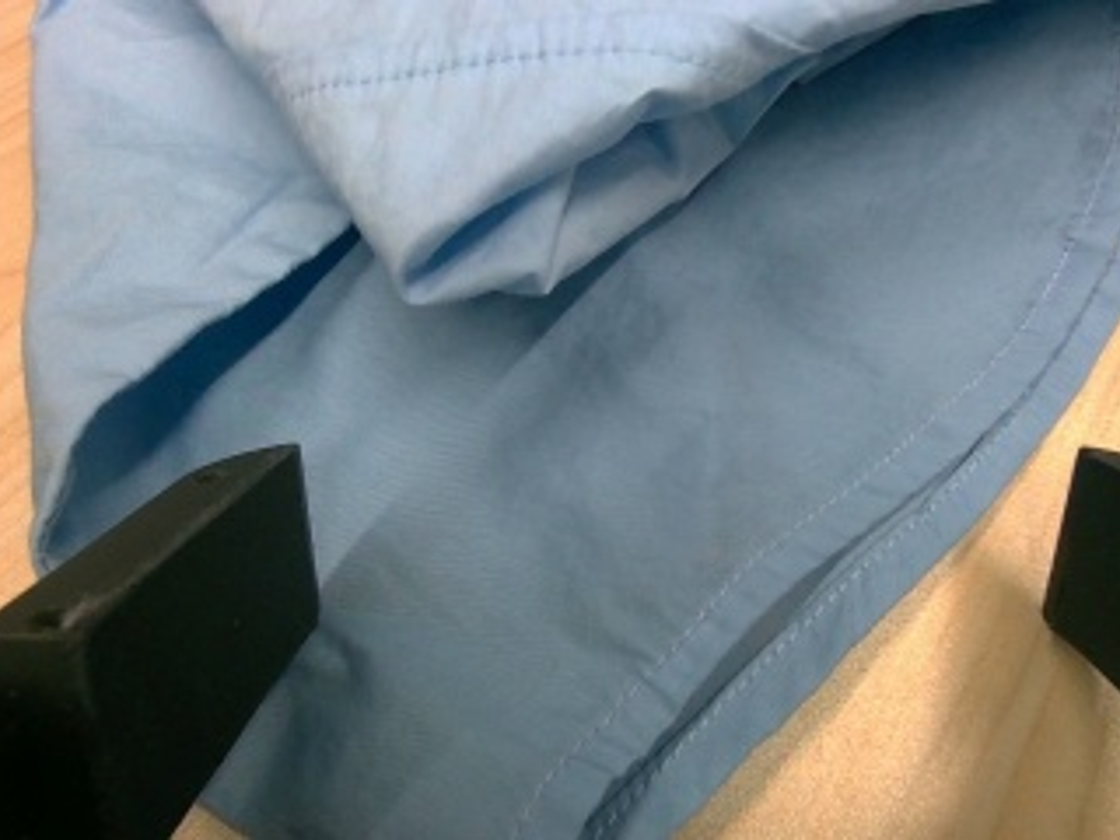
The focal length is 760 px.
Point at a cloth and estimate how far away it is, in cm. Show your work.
Pixel: (659, 526)
Edge pixels: (33, 420), (1051, 420)
Apparent size = 1051 − 33 = 1018 px
Actual size ≈ 12.8 cm
Distance = focal length × actual size / apparent size = 760 × 12.8 / 1018 = 9.6 cm
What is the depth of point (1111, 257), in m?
0.12
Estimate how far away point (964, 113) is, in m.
0.13
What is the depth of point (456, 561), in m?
0.10
